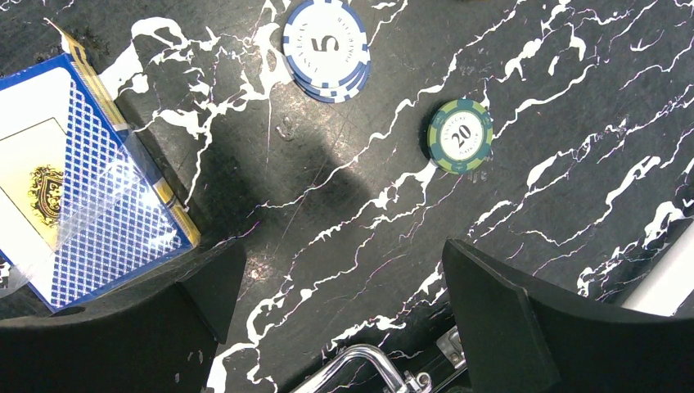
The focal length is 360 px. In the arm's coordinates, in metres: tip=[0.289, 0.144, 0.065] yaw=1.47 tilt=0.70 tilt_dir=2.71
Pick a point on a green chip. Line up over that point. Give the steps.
Green chip: pixel (461, 133)
Going straight down, the gripper lands at: (319, 215)
Error right in the picture ≈ 0.079 m
Error up in the picture ≈ 0.044 m
Picture right, in the arm's axes = (cos(yaw), sin(yaw)) = (cos(1.47), sin(1.47)) = (0.101, 0.995)
Picture up, in the arm's axes = (-sin(yaw), cos(yaw)) = (-0.995, 0.101)
Move = error right × picture right + error up × picture up = 0.079 × (0.101, 0.995) + 0.044 × (-0.995, 0.101) = (-0.036, 0.083) m
Target = tip + move = (0.289, 0.144) + (-0.036, 0.083) = (0.253, 0.227) m
Length of the move = √((-0.036)² + 0.083²) = 0.090 m
Lined up before the move (within 0.02 m)? 0.090 ≥ 0.02, so no
